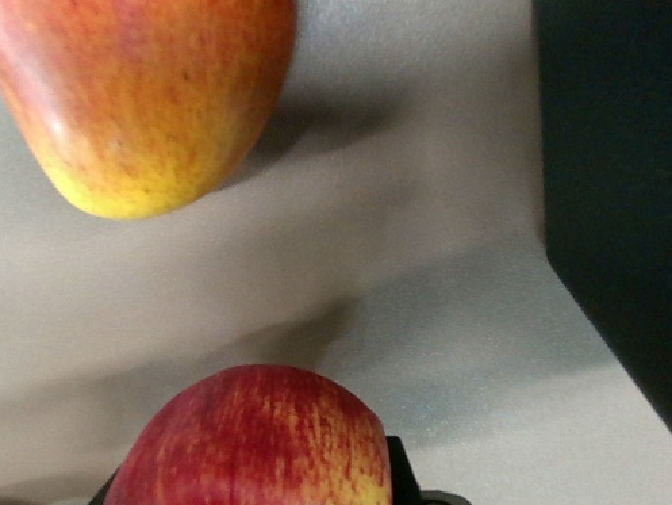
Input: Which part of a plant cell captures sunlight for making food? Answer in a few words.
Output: The chloroplast
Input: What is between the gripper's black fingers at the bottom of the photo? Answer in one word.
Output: Apple
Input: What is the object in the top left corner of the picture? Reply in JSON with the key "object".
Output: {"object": "apple"}
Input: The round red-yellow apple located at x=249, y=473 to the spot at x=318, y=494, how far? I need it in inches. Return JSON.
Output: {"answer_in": 0.6}
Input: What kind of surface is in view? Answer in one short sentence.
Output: It is a plain, smooth, light grey surface with soft shadows on it.
